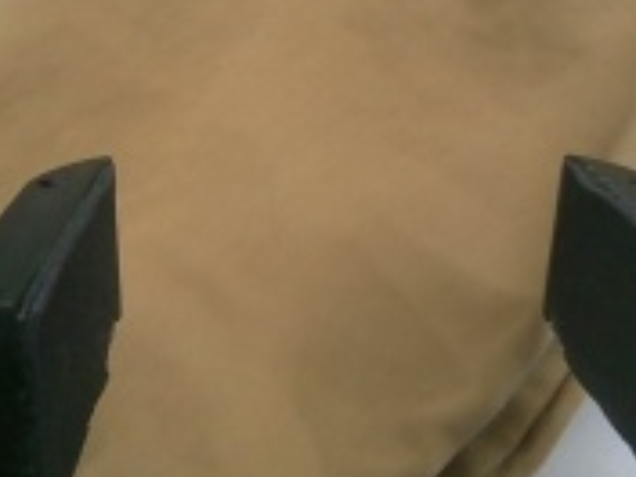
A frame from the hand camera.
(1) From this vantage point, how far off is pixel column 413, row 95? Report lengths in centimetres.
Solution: Approximately 15.7 cm.
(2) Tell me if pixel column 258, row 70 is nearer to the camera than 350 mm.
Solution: Yep.
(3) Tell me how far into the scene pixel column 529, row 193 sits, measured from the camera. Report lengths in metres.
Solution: Approximately 0.136 m.
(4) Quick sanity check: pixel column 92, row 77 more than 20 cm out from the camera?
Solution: Nope.
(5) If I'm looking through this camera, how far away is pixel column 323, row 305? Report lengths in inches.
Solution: Approximately 5.5 in.
